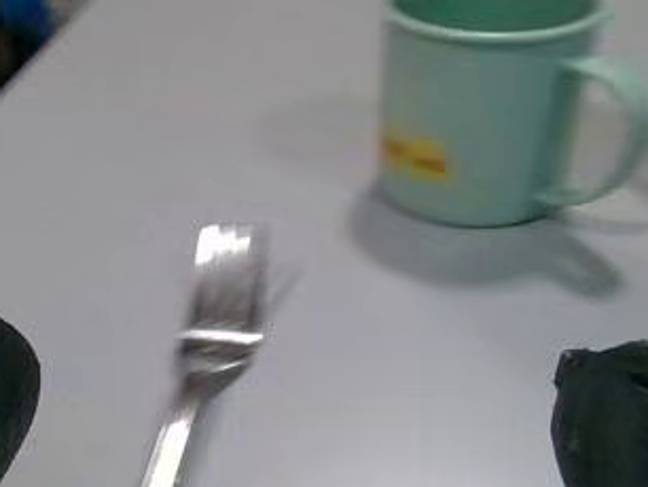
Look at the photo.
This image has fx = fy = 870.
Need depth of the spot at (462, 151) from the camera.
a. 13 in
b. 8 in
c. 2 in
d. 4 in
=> a.
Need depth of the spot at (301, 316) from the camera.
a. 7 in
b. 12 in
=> b.
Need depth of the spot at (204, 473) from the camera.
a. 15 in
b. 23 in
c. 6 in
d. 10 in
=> d.
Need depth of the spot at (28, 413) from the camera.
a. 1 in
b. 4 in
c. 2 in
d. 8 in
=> b.
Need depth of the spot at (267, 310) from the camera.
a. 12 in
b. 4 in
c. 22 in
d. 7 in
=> a.
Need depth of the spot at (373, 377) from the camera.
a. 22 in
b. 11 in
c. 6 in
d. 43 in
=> b.
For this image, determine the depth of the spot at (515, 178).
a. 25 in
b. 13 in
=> b.
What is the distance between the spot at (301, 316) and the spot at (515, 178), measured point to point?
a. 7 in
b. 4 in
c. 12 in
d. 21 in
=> b.
